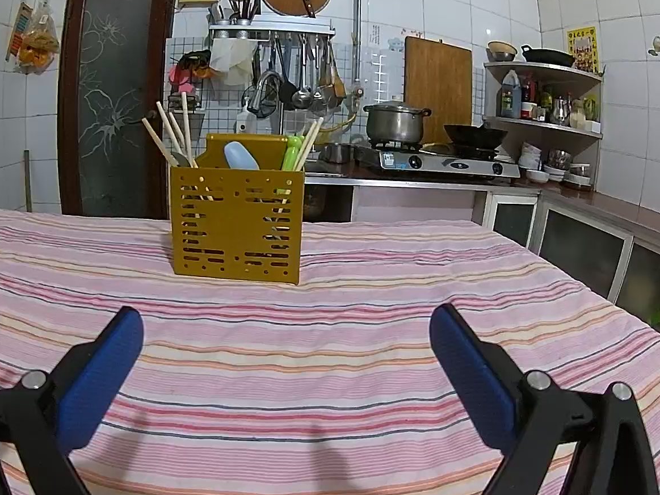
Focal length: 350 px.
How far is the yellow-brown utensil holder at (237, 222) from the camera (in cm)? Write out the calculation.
Real size ≈ 15.1 cm
Edges: (171, 213), (302, 221)
Size in the image = √((302 - 171)² + (221 - 213)²) = 131 px
Distance from the camera = focal length × real size / size in the image = 350 × 15.1 / 131 = 40.3 cm
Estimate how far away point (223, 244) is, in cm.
39.6
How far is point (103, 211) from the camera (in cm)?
174.1
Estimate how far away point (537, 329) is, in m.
0.26
